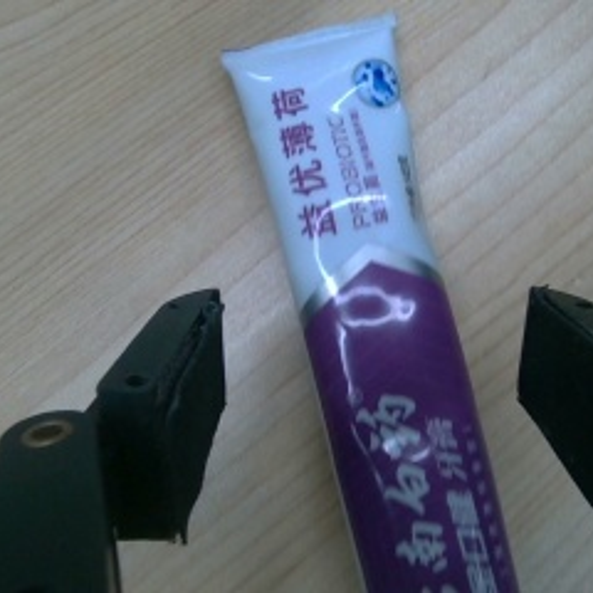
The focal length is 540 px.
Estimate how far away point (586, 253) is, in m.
0.14
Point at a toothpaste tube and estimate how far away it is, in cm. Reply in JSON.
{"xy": [315, 80], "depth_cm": 13.1}
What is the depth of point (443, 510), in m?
0.11
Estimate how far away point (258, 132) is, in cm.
13.1
